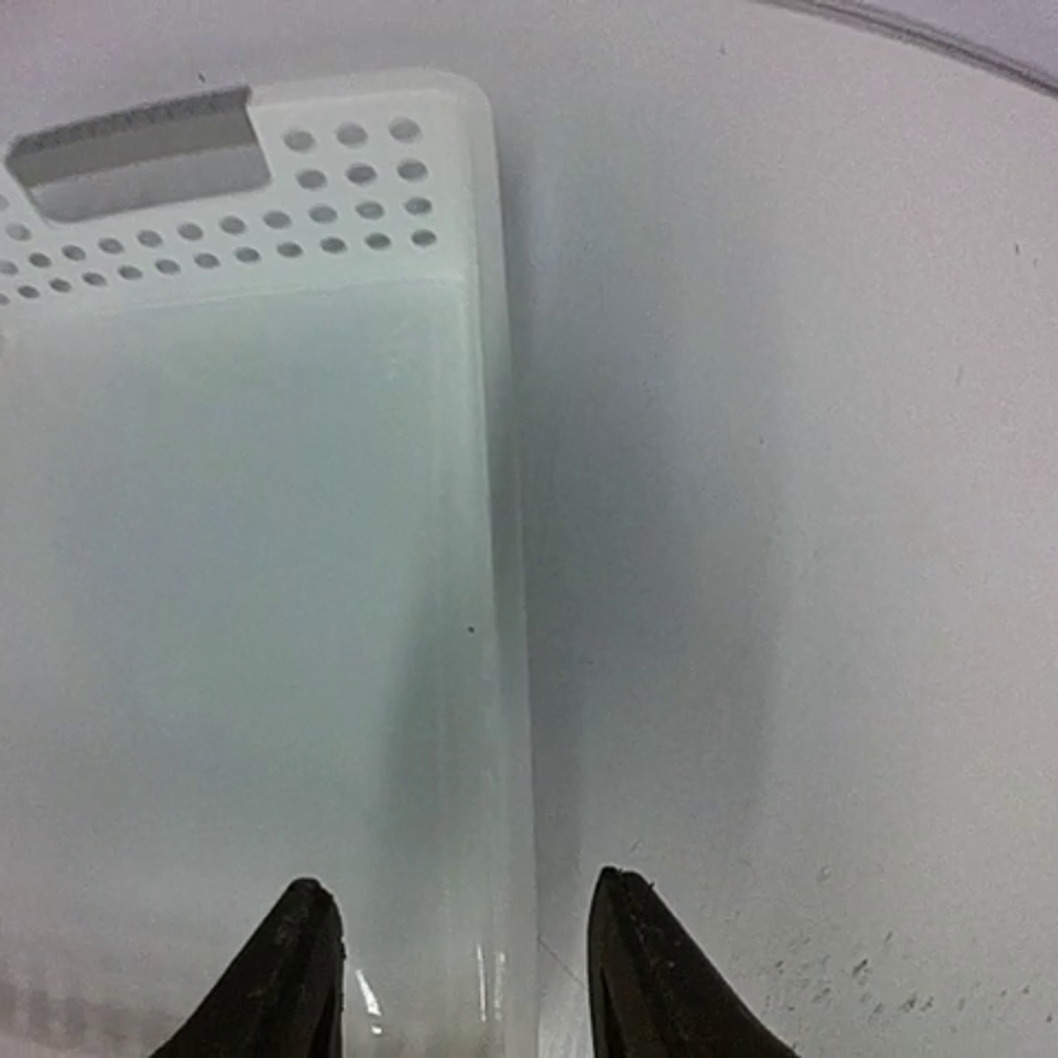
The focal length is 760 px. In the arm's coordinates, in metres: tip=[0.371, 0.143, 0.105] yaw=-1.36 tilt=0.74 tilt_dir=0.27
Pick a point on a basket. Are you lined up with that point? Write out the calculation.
Basket: pixel (148, 596)
Going straight down, the gripper lands at: (489, 825)
Gap right in the picture ~ -0.107 m
Gap up in the picture ~ 0.068 m
Picture right, in the arm's axes = (cos(yaw), sin(yaw)) = (cos(-1.36), sin(-1.36)) = (0.209, -0.978)
Picture up, in the arm's axes = (-sin(yaw), cos(yaw)) = (0.978, 0.209)
Move = gap right * picture right + gap up * picture up = -0.107 * (0.209, -0.978) + 0.068 * (0.978, 0.209) = (0.044, 0.119) m
New position = tip + move = (0.371, 0.143) + (0.044, 0.119) = (0.415, 0.262) m
Distance to move = sqrt(0.044**2 + 0.119**2) = 0.127 m
Lined up (within 0.02 m)? 0.127 >= 0.02, so no
